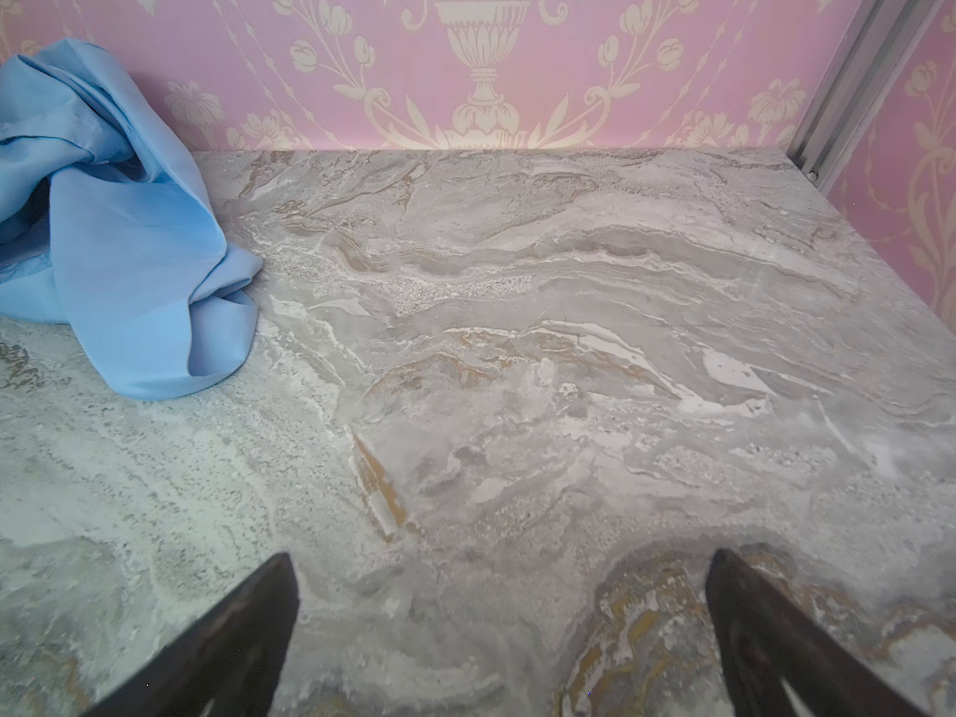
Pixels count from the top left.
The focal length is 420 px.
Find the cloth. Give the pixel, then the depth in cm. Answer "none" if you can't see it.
x=94, y=220, 25.7cm

